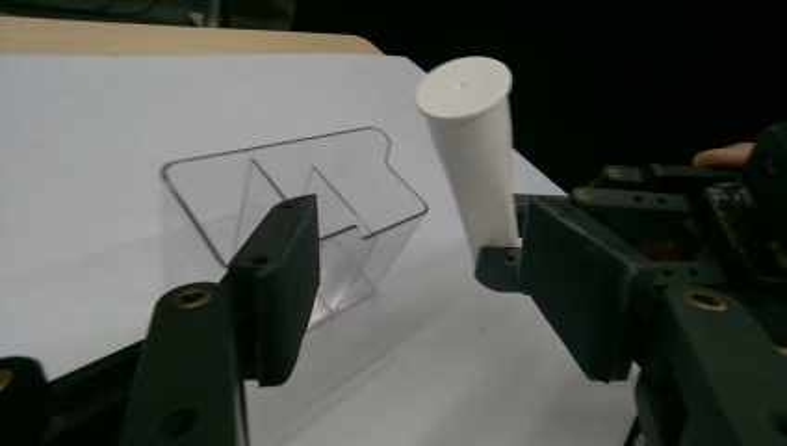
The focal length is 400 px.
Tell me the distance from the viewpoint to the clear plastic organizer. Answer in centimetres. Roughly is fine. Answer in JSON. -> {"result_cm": 26}
